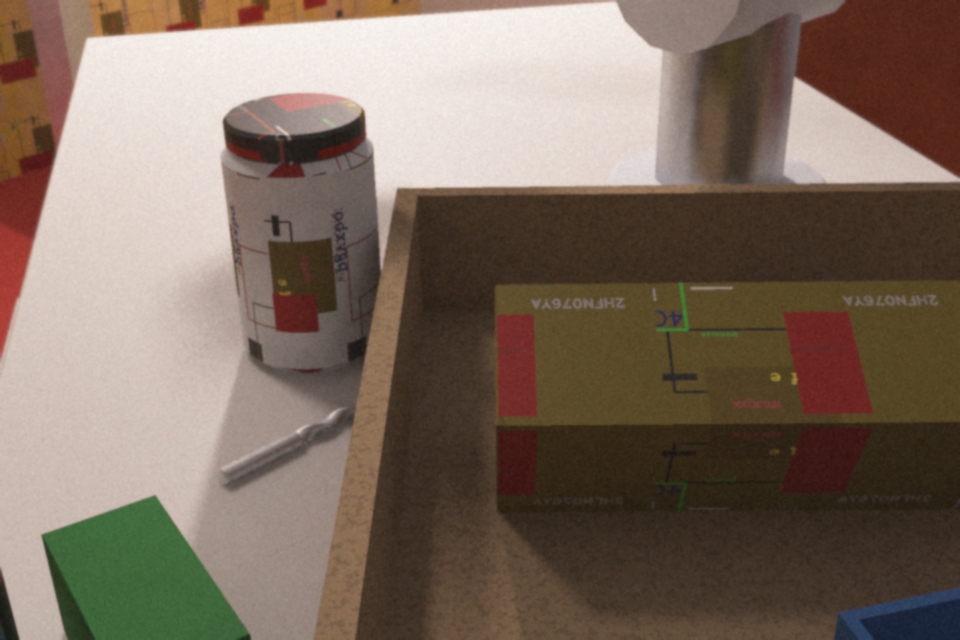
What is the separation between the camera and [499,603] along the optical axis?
460 millimetres

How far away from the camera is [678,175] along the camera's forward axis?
742 millimetres

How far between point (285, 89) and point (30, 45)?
2283mm

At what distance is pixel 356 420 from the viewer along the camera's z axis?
0.445m

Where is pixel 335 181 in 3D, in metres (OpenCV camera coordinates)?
(-0.071, -0.068, 0.574)

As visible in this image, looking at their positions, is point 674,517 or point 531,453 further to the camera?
point 674,517

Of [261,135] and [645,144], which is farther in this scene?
[645,144]

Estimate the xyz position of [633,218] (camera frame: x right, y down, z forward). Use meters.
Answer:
(0.085, -0.056, 0.649)

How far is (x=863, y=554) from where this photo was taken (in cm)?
48.3

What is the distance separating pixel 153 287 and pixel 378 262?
17.3cm

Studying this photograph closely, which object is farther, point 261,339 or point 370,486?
point 261,339

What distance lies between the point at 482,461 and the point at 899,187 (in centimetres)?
28.5

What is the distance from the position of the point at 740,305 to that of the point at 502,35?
0.800m

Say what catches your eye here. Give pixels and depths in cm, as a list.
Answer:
- jar (302, 228): 57.9 cm

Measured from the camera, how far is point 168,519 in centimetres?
43.8

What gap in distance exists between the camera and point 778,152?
2.412ft

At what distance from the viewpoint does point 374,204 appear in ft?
1.991

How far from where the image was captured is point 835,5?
72.2 cm
